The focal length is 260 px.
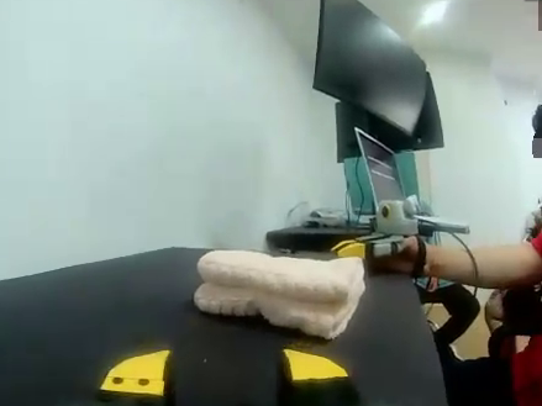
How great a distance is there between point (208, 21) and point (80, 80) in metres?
0.737

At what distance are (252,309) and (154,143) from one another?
0.683 meters

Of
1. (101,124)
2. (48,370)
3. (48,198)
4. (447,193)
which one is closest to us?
(48,370)

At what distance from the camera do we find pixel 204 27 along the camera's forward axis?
0.964 metres

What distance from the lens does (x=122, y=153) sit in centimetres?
65.1

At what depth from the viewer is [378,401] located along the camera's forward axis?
0.401 feet

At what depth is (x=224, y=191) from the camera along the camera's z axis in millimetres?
1079

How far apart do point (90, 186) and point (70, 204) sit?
2.88 inches

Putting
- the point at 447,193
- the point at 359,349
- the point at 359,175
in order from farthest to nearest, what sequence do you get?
1. the point at 447,193
2. the point at 359,175
3. the point at 359,349

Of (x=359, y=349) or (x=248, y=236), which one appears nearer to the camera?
(x=359, y=349)

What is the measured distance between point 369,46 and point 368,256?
62.3cm

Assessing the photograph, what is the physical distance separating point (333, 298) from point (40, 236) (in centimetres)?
61.5

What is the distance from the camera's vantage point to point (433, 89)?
85.9cm

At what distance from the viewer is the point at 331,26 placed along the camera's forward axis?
1.860 ft

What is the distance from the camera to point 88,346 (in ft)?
0.533

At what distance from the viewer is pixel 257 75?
1351 mm

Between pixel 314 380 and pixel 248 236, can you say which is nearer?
pixel 314 380

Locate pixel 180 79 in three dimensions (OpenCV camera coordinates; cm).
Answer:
(-31.2, -47.0, 85.5)

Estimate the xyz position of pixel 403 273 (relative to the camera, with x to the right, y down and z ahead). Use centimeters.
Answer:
(27.4, 13.1, 47.2)

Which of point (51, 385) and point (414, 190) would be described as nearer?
point (51, 385)

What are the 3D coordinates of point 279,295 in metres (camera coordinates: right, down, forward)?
(0.010, 0.087, 0.238)

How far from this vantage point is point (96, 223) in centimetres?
57.2

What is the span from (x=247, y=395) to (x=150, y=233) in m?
0.704
